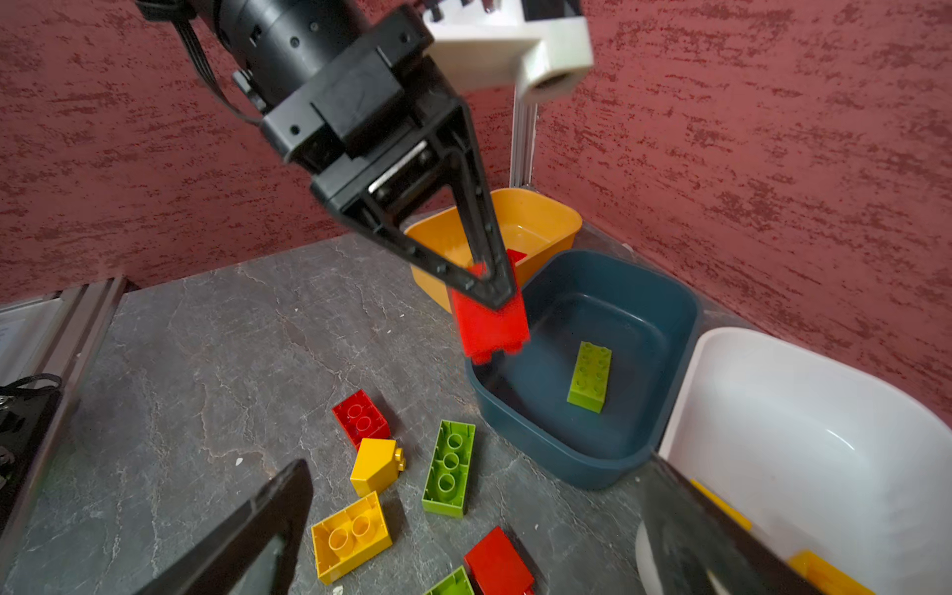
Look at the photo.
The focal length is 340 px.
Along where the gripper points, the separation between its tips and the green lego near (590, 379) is 7.6 inches.
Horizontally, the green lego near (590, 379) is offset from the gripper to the right.
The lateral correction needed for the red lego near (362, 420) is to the left.
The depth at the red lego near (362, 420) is 11.9 inches.
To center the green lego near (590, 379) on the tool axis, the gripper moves 4.8 inches to the right and 5.3 inches down.
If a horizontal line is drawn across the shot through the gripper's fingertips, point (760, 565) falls below it.
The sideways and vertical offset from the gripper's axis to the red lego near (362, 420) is 3.7 inches to the left and 5.8 inches down.
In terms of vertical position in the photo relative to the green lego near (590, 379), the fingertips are further down.
